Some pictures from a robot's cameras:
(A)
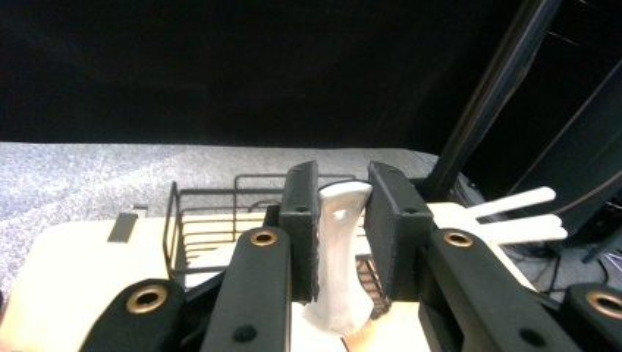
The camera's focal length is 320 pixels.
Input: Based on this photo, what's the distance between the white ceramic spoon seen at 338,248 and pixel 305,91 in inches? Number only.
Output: 45.0
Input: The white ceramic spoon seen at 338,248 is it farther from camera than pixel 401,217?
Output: Yes.
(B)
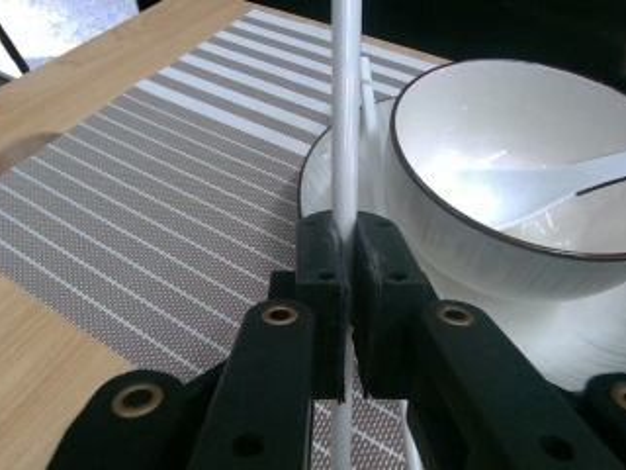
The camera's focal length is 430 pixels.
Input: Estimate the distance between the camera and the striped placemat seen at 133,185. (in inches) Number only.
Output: 9.5
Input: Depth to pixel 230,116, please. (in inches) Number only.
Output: 11.2
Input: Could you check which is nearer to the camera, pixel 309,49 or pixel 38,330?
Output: pixel 38,330
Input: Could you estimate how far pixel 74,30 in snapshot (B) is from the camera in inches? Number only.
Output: 60.2
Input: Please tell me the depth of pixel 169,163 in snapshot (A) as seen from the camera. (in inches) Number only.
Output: 54.2
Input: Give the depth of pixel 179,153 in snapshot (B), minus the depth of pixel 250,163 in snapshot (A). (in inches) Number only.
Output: -47.6
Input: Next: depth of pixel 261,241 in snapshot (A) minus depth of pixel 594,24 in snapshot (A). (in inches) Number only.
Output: -36.2
